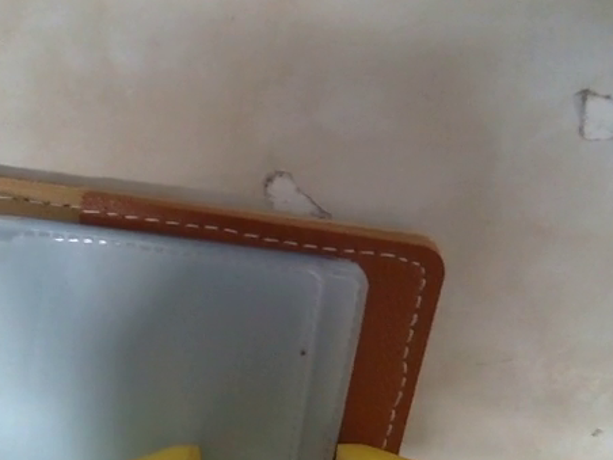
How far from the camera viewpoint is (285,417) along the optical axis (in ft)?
0.291

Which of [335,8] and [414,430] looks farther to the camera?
[414,430]

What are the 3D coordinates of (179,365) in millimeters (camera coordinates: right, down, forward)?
(-21, 22, 85)

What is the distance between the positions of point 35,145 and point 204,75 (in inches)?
1.09

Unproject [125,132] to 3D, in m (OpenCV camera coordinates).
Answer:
(-0.028, -0.015, 0.080)

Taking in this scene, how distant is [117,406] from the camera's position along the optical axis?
8.6 centimetres

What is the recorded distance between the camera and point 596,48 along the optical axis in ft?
0.286

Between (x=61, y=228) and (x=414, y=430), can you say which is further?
(x=414, y=430)

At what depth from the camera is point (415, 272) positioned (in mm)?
85

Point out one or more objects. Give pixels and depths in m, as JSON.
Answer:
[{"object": "grey-blue pocket", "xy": [106, 372], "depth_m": 0.084}]

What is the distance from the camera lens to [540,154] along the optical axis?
0.090 meters

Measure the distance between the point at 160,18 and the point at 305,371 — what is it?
0.058 meters

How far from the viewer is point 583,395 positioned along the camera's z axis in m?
0.104

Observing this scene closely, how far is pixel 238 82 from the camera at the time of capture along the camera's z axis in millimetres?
81

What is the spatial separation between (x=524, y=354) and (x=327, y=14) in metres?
0.069

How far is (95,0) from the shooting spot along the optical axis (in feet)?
0.248

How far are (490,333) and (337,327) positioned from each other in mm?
31
